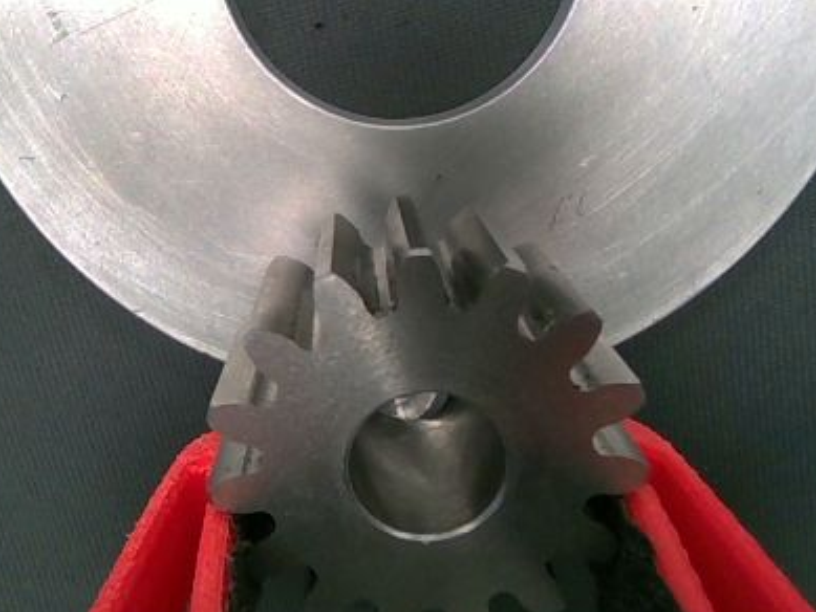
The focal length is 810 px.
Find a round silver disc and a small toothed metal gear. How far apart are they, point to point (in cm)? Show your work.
Round silver disc: at (695, 78), depth ~ 11.9 cm
Small toothed metal gear: at (437, 428), depth ~ 8.7 cm
Difference in the image plane ~ 6.1 cm
Depth difference = 11.9 - 8.7 = 3.2 cm
Straight-line distance = sqrt(difference in the image plane**2 + depth difference**2) = sqrt(6.1**2 + 3.2**2) = 6.9 cm
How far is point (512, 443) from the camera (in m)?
0.075
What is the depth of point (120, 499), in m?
0.145
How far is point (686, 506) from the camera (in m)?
0.076
